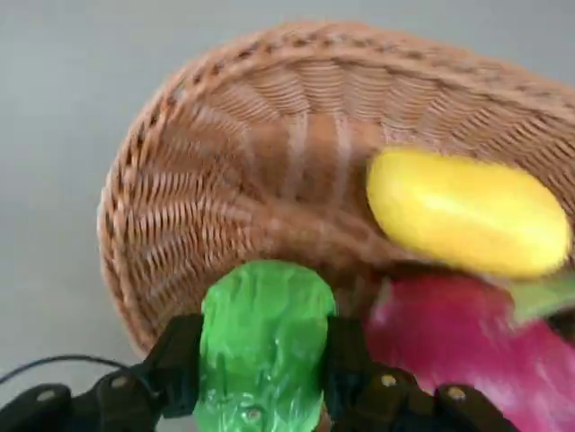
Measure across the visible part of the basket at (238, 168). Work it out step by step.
Physical size ≈ 15.4 cm
Edge pixels: (310, 23), (361, 310)
Size in pixels = √((361 − 310)² + (310 − 23)²) = 291 px
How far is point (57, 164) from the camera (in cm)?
25.1
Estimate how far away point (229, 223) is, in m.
0.252
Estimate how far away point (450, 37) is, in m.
0.223
